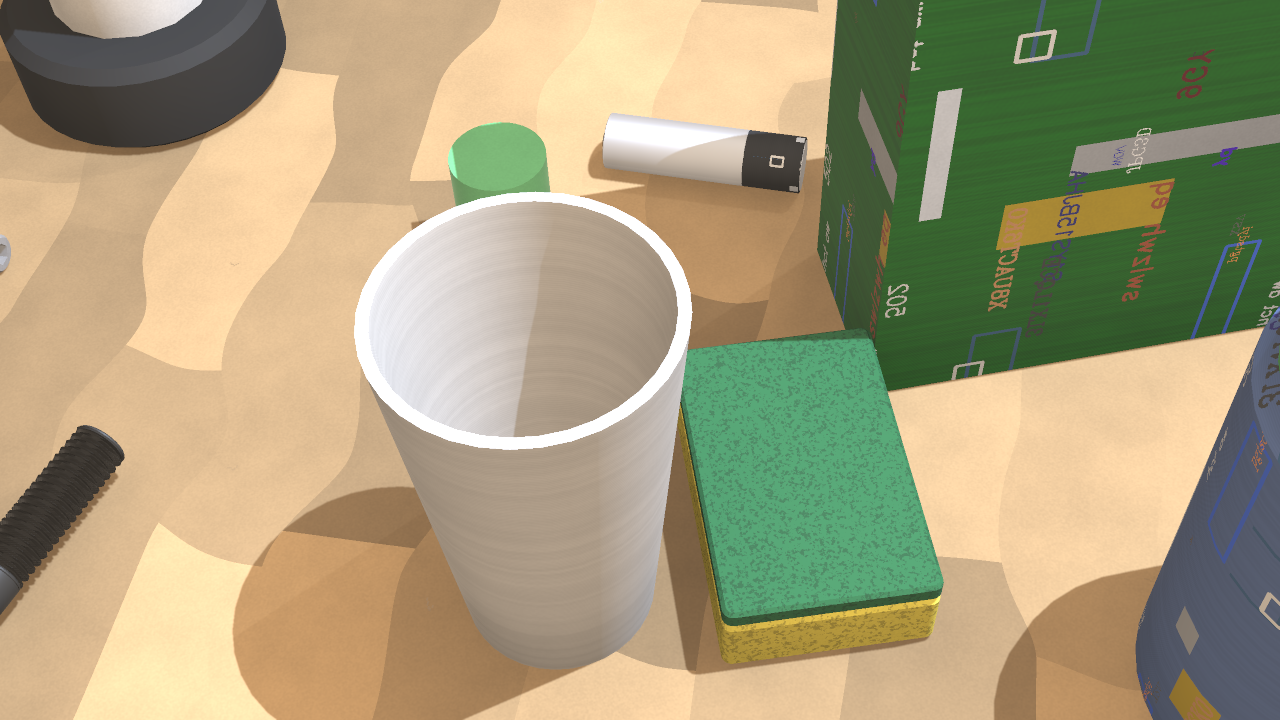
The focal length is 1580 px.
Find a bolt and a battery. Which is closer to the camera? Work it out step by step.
Bolt: at (53, 505), depth: about 42.8 cm
Battery: at (705, 152), depth: about 50.9 cm
Depths: 42.8 < 50.9
Answer: bolt
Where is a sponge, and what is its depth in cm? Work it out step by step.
Pixel: (804, 498)
Opposite edges: (779, 338), (837, 648)
Apparent size = sqrt((837 - 779)^2 + (648 - 338)^2) = 315 px
Physical size: about 8.9 cm
Depth = focal length * physical size / apparent size = 1580 * 8.9 / 315 = 44.6 cm
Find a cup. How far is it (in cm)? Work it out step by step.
Pixel: (527, 362)
Opposite edges: (413, 483), (685, 363)
Apparent size = sqrt((685 - 413)^2 + (483 - 363)^2) = 297 px
Physical size: about 6.8 cm
Depth = focal length * physical size / apparent size = 1580 * 6.8 / 297 = 36.2 cm
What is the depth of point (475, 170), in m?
0.469
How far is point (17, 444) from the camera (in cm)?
46.4
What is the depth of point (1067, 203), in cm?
41.5
